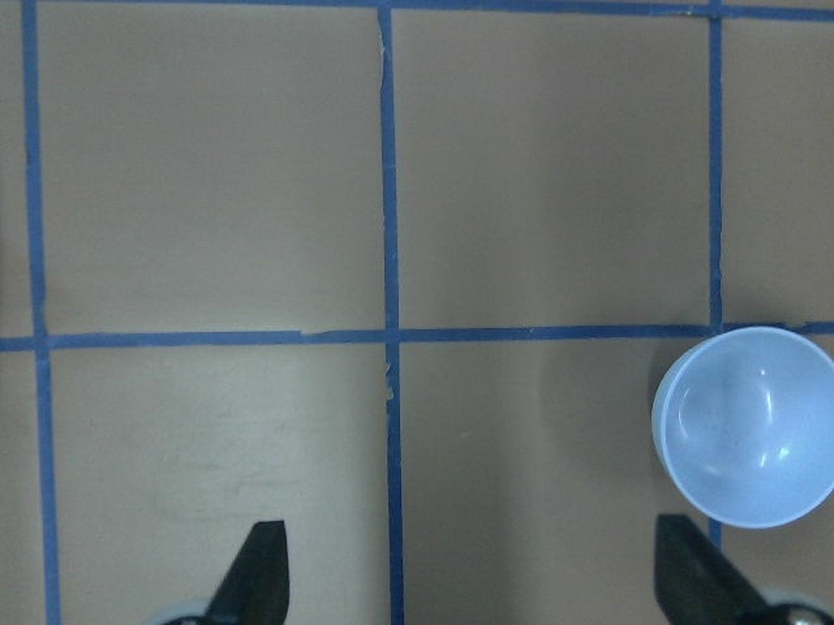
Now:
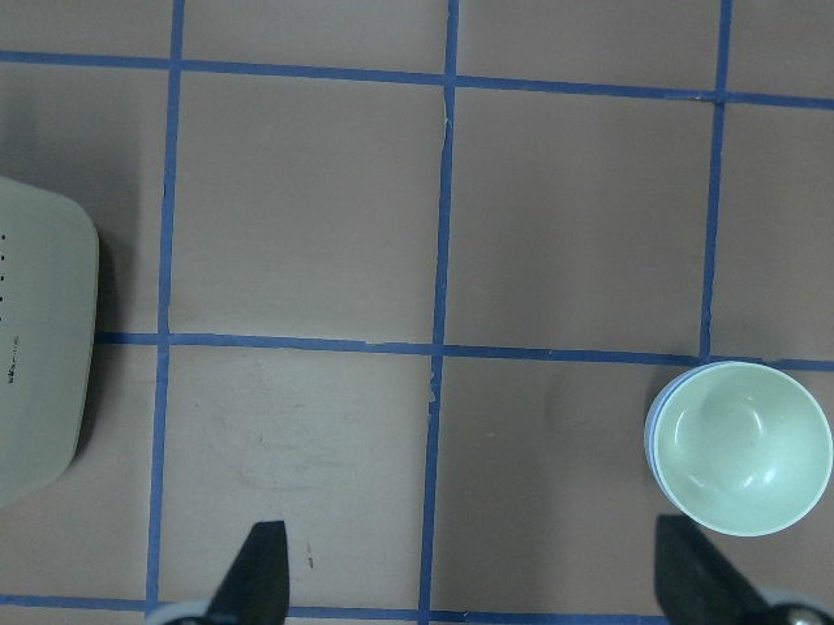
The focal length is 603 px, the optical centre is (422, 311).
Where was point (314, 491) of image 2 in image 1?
[250, 519]
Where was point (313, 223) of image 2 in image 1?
[225, 185]
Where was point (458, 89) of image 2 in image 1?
[395, 11]
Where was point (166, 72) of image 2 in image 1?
[17, 3]
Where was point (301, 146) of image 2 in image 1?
[203, 88]
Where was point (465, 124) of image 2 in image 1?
[410, 52]
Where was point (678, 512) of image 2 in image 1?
[684, 508]
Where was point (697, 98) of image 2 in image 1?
[689, 13]
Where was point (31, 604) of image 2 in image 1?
out of view
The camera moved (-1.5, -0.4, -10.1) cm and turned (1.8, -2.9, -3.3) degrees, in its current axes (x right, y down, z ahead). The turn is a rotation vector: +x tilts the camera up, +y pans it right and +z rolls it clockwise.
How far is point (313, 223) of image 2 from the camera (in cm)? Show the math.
Match in image 1: (225, 185)
Lens distortion: small
Without the rotation = (225, 185) rotated by (-1.8, 2.9, 3.3) degrees = (266, 196)
Disparity in x = 266 − 313 = -47 px
Pixels from centre = 266 − 422 = -156 px
Depth = (focal length × move right − pixels from centre × move ahead) ÷ disparity = (603 × (-1.5) − (-156) × (-10.1)) ÷ (-47) = (-904.5 − 1575.6) ÷ (-47) = -2480.1 ÷ (-47) = 52.8 cm
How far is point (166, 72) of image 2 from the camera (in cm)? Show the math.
Match in image 1: (17, 3)
Lens distortion: small
Without the rotation = (17, 3) rotated by (-1.8, 2.9, 3.3) degrees = (82, 15)
Disparity in x = 82 − 166 = -84 px
Pixels from centre = 82 − 422 = -340 px
Depth = (focal length × move right − pixels from centre × move ahead) ÷ disparity = (603 × (-1.5) − (-340) × (-10.1)) ÷ (-84) = (-904.5 − 3434) ÷ (-84) = -4338.5 ÷ (-84) = 51.6 cm
